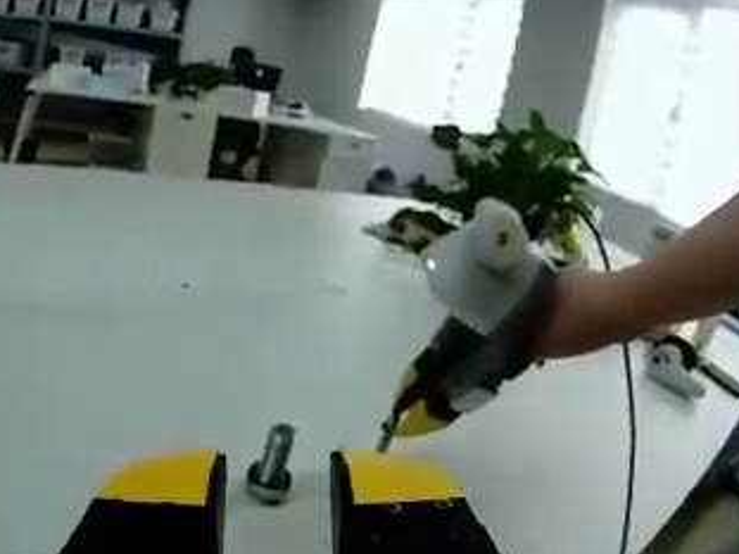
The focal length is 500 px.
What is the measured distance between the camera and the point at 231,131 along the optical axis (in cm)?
384.5

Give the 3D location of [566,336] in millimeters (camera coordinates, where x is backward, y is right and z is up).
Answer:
(-319, 134, -41)

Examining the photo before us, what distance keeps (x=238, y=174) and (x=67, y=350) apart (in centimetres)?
398.3

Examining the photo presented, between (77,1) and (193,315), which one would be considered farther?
(77,1)

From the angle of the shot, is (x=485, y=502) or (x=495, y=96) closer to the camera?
(x=485, y=502)

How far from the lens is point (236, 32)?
17.026 feet

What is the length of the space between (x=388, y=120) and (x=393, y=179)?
0.575 meters

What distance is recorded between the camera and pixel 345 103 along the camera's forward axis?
15.588 ft

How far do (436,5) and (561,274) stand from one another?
406.7cm

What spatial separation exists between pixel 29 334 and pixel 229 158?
3.959 meters

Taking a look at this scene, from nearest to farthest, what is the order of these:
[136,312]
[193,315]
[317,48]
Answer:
[136,312] → [193,315] → [317,48]

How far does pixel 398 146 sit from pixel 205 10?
9.593 ft

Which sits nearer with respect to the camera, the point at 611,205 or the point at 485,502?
the point at 485,502

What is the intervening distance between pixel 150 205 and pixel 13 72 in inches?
192.80

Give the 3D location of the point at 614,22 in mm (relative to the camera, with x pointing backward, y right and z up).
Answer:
(-2415, 1505, 1401)

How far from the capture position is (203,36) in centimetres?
499.1

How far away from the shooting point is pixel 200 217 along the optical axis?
0.947 m

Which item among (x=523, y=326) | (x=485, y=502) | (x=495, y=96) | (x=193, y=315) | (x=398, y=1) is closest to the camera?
(x=523, y=326)

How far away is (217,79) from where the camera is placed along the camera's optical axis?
326.8 cm

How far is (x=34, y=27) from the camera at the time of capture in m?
3.936

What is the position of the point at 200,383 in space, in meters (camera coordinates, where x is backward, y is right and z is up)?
(-0.473, -0.164, -0.109)

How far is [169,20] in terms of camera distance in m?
4.760

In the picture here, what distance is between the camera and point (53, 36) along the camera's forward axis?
13.449 feet
